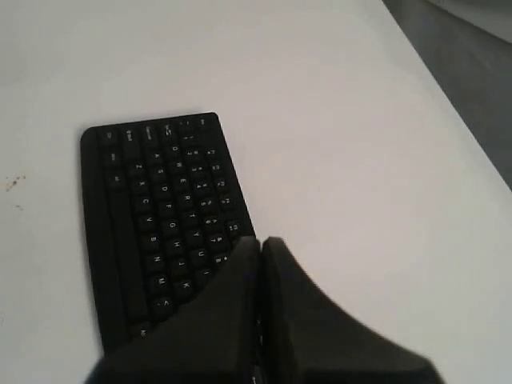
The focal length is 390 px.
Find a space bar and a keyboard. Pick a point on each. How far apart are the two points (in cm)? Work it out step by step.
Space bar: pixel (129, 259), depth ~ 34.1 cm
Keyboard: pixel (166, 215), depth ~ 36.5 cm
Difference across the image ~ 4.4 cm
Depth difference = 36.5 - 34.1 = 2.4 cm
Straight-line distance = sqrt(difference across the image**2 + depth difference**2) = sqrt(4.4**2 + 2.4**2) = 5.0 cm
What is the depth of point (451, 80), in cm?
98.2
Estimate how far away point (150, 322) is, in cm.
32.1
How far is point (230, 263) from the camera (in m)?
0.096
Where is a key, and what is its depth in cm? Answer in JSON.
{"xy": [154, 263], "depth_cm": 34.3}
